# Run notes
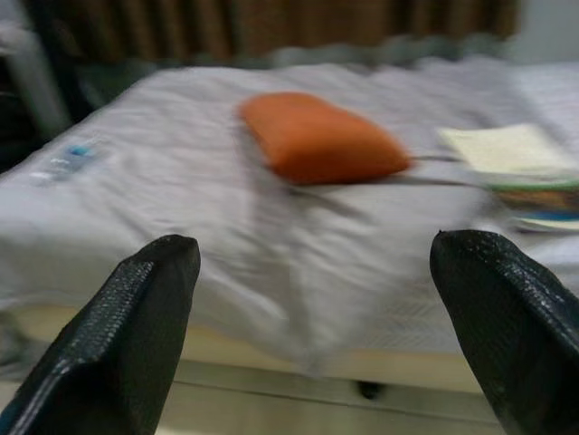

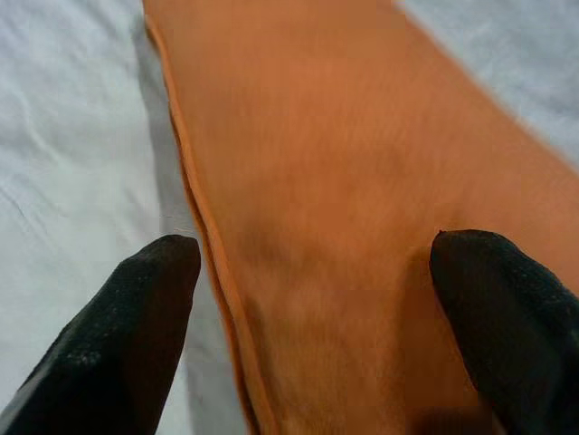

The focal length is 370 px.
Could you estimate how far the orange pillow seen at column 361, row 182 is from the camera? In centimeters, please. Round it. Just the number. 12
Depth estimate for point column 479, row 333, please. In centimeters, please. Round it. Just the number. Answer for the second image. 8
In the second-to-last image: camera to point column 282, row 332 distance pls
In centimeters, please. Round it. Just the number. 62
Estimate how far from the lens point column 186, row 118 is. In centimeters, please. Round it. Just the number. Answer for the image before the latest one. 103
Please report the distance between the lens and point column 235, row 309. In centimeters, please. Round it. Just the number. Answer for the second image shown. 13
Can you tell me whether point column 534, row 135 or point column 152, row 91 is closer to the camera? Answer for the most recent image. point column 534, row 135
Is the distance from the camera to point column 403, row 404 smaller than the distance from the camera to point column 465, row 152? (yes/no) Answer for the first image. No.
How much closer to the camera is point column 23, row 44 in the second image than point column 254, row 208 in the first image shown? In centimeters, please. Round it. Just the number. 38
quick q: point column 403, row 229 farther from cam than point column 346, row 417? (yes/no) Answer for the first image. No.
